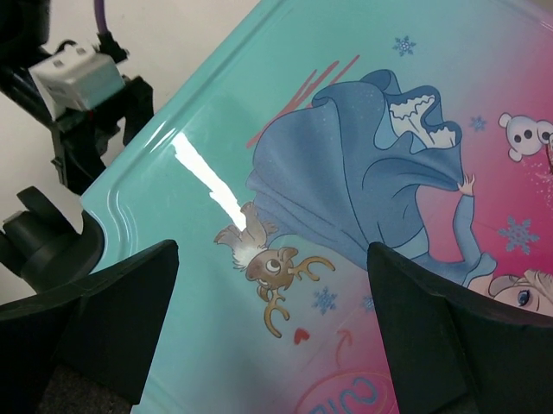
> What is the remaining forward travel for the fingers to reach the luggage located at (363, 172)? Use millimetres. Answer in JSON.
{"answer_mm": 68}
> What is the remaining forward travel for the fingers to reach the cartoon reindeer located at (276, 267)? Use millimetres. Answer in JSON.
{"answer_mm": 19}
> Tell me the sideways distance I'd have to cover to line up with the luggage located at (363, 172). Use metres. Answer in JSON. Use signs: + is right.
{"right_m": 0.054}
